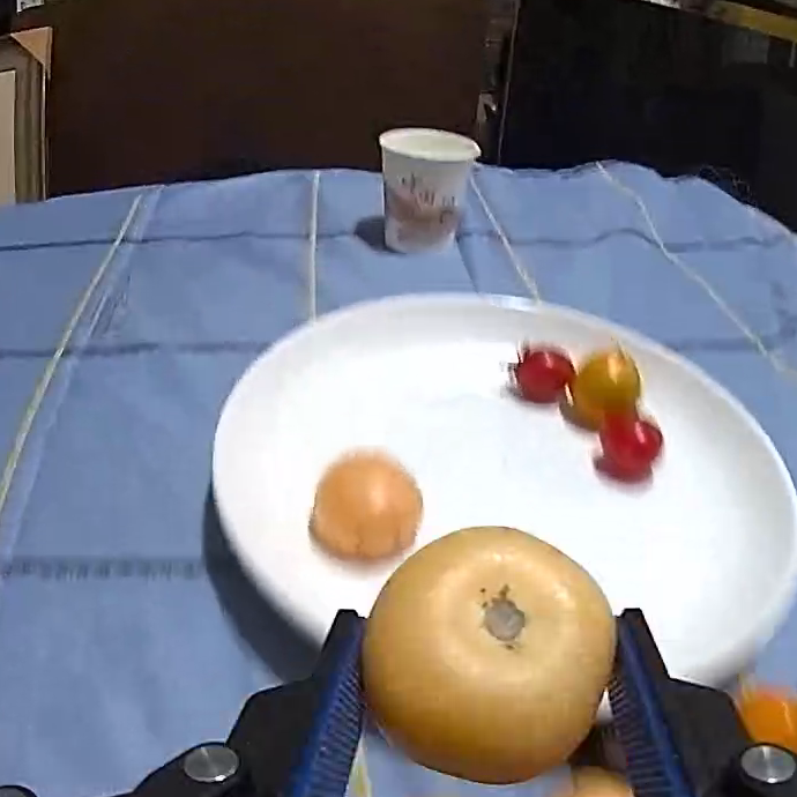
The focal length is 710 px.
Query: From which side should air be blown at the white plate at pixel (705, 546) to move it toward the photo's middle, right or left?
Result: Right.
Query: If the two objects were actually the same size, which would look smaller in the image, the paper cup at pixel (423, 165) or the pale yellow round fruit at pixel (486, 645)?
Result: The paper cup.
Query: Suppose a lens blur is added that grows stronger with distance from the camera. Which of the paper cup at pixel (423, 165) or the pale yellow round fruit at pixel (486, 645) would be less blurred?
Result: The pale yellow round fruit.
